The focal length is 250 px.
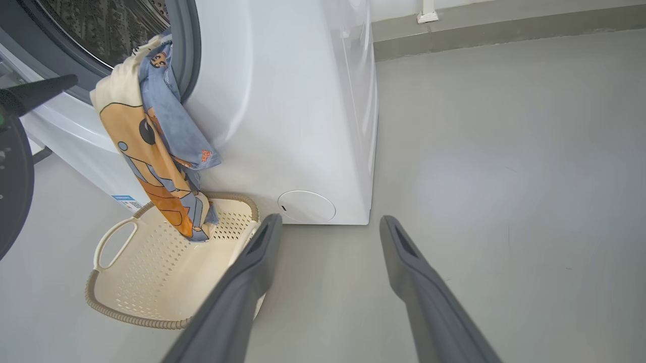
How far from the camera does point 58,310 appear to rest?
20.81 inches

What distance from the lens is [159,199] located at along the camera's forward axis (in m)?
0.389

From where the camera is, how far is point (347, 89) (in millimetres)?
278

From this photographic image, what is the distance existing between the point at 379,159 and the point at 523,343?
39.2cm

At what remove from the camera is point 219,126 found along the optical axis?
0.338 meters

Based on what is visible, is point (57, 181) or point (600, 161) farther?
point (57, 181)

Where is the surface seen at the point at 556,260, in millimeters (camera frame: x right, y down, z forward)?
(337, 114, 343)

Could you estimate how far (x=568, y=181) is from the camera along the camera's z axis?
1.364 feet

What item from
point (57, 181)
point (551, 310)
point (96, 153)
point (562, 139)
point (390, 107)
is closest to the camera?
point (551, 310)

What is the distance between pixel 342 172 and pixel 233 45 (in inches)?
7.79

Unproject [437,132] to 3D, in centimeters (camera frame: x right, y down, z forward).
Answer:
(27.3, -11.4, 58.4)

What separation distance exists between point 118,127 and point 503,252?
0.578m

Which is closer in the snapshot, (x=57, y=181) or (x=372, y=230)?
(x=372, y=230)

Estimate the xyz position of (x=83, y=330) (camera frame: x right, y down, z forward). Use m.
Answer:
(-0.482, 0.304, 0.476)

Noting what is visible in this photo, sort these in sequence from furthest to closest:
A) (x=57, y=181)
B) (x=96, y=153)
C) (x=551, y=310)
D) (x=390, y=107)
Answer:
(x=57, y=181) > (x=390, y=107) > (x=96, y=153) > (x=551, y=310)

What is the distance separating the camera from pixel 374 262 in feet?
1.363

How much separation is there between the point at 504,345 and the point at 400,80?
28.24 inches

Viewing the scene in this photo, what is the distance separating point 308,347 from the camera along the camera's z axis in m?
0.358

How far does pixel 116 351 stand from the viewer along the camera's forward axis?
1.410ft

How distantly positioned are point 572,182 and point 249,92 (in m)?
0.541

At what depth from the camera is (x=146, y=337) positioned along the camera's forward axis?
0.434 meters

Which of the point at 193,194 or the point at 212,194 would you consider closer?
the point at 193,194

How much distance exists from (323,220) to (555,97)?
2.023ft
